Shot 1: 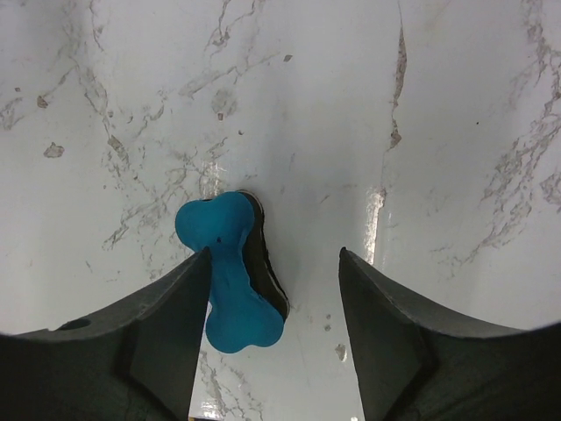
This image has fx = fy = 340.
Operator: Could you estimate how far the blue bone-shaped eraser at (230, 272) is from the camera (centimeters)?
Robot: Roughly 15.0 centimetres.
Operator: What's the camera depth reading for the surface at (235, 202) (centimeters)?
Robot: Roughly 15.2 centimetres.
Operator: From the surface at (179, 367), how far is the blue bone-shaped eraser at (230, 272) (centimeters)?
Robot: Roughly 5.4 centimetres.
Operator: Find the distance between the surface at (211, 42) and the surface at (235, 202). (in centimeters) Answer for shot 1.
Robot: Roughly 8.0 centimetres.
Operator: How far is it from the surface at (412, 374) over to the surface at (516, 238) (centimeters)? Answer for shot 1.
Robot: Roughly 13.1 centimetres.
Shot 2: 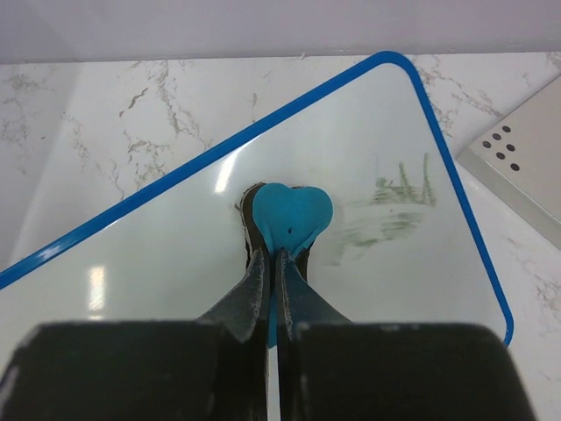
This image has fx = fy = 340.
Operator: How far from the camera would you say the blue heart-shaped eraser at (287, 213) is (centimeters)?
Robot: Roughly 14.4 centimetres.
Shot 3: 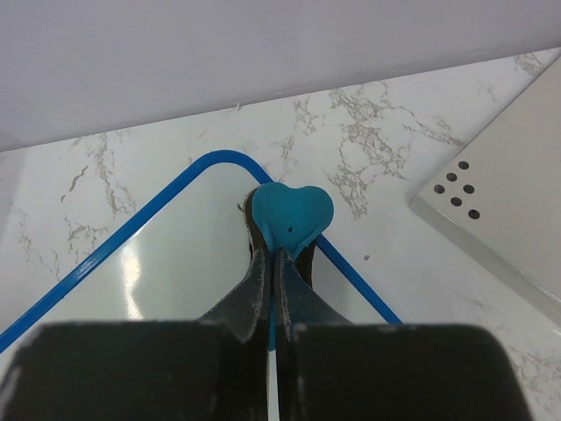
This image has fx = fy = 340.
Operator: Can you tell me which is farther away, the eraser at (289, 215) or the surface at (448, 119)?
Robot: The surface at (448, 119).
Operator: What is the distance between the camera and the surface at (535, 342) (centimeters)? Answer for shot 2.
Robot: Roughly 25.4 centimetres.
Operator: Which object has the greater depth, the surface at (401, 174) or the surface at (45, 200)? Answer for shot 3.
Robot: The surface at (45, 200).
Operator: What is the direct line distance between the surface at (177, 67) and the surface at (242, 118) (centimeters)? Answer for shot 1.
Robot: Roughly 4.1 centimetres.
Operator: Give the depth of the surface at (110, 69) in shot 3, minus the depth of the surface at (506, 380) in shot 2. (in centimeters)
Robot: 27.0 centimetres.
